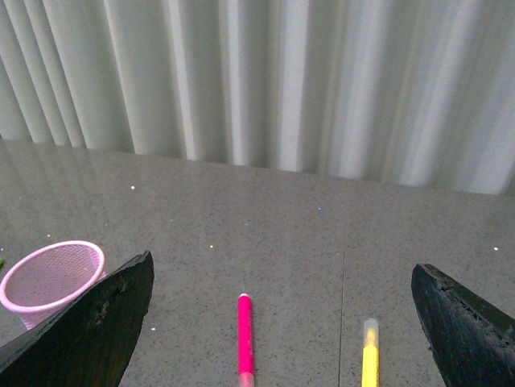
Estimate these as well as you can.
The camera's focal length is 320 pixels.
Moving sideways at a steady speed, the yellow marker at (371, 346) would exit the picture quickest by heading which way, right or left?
right
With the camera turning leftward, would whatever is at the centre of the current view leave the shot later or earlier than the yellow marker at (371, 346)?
later
